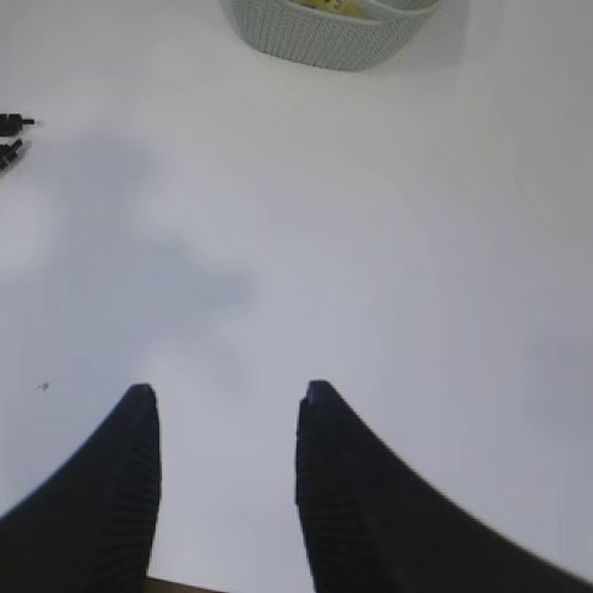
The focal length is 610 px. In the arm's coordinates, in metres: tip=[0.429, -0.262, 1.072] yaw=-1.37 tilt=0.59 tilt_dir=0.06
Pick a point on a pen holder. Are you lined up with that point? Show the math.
Pen holder: at (294, 31)
Going straight down, the gripper lands at: (177, 376)
Gap right in the picture ≈ 0.080 m
Gap up in the picture ≈ 0.240 m
Picture right, in the arm's axes = (cos(yaw), sin(yaw)) = (cos(-1.37), sin(-1.37)) = (0.199, -0.980)
Picture up, in the arm's axes = (-sin(yaw), cos(yaw)) = (0.980, 0.199)
Move = gap right × picture right + gap up × picture up = 0.080 × (0.199, -0.980) + 0.240 × (0.980, 0.199) = (0.251, -0.031) m
Goal = tip + move = (0.429, -0.262) + (0.251, -0.031) = (0.680, -0.293) m
Length of the move = √(0.251² + (-0.031)²) = 0.253 m
Lined up (within 0.02 m)? 0.253 ≥ 0.02, so no
